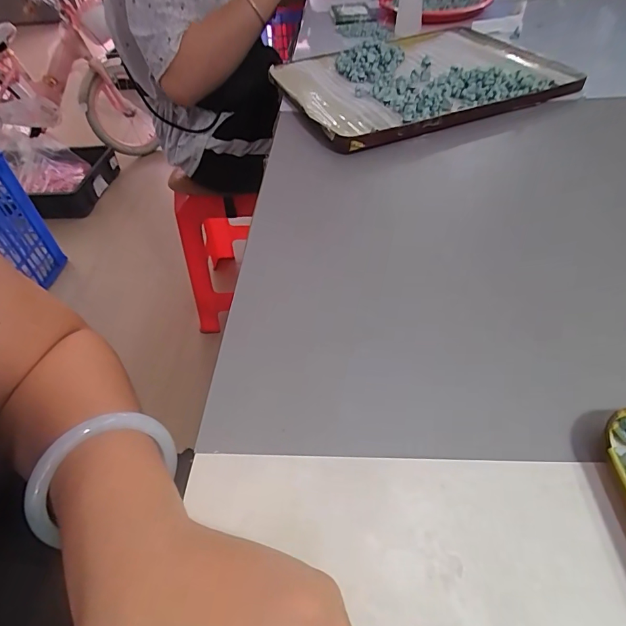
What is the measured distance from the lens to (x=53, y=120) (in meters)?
2.130

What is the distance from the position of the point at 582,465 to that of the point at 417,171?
305 millimetres

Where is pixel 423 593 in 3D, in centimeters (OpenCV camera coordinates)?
(4.4, 11.1, 16.1)

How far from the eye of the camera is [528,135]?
401mm

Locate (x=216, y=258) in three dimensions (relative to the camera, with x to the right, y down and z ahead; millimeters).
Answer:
(-368, -208, 1543)

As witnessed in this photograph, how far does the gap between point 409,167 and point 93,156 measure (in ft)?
6.810

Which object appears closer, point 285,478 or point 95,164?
point 285,478

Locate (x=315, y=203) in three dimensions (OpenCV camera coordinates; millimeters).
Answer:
(4, -133, 496)

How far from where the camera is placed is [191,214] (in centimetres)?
103.0

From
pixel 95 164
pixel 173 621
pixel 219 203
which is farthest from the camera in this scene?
pixel 95 164

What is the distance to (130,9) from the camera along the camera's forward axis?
2.093ft

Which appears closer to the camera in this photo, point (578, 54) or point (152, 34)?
point (152, 34)

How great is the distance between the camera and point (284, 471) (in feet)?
0.648

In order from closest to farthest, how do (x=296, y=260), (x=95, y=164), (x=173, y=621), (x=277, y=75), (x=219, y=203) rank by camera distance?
(x=173, y=621), (x=277, y=75), (x=296, y=260), (x=219, y=203), (x=95, y=164)

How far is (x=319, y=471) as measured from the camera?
0.640ft

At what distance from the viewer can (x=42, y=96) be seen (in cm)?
208.3

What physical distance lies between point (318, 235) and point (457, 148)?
0.668 ft

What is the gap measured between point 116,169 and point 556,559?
7.638ft

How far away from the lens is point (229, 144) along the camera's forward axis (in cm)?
83.0

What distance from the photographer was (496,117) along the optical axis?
0.430 m

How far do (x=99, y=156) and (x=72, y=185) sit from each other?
0.880 ft

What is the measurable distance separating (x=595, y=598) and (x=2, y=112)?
290.3 cm

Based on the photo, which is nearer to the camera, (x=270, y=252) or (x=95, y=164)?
(x=270, y=252)
